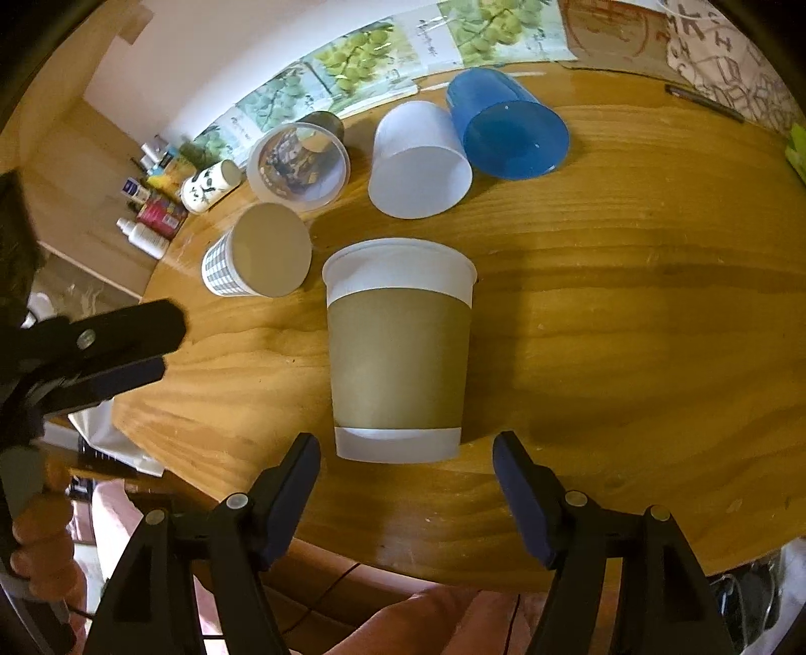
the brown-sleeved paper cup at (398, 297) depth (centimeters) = 11.3
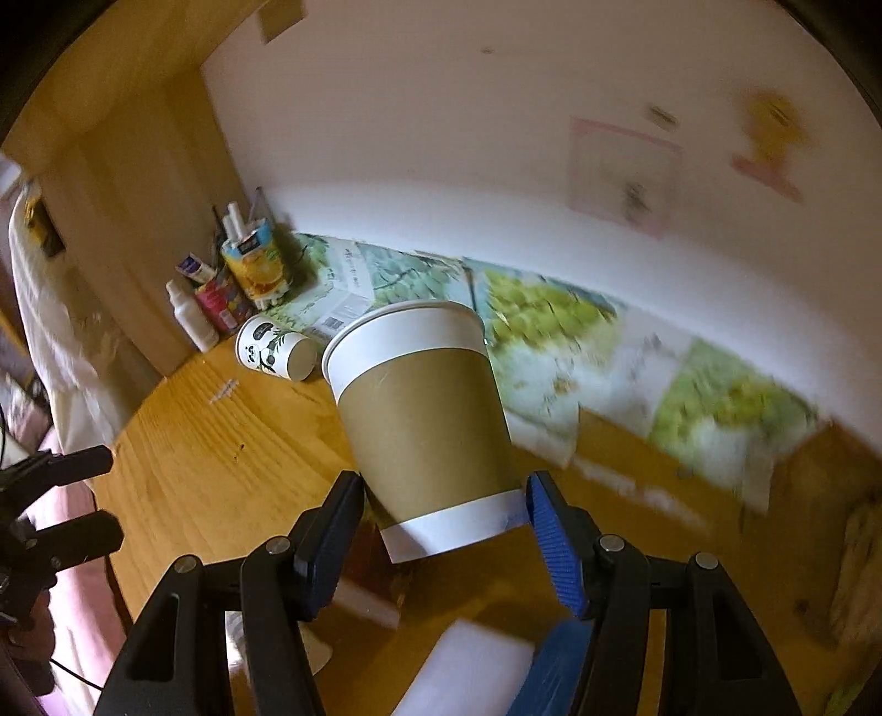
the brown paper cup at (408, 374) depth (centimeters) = 10.7
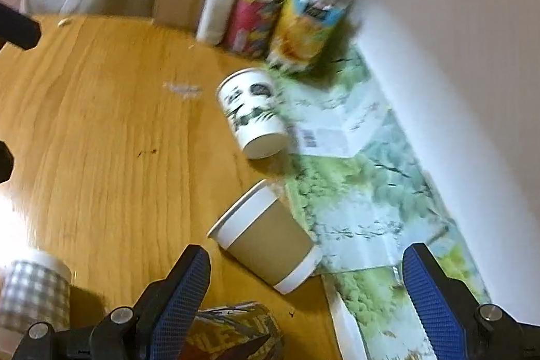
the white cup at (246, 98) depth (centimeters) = 33.9
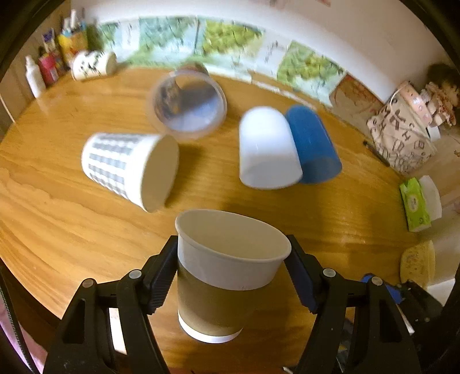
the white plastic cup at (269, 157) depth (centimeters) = 16.0
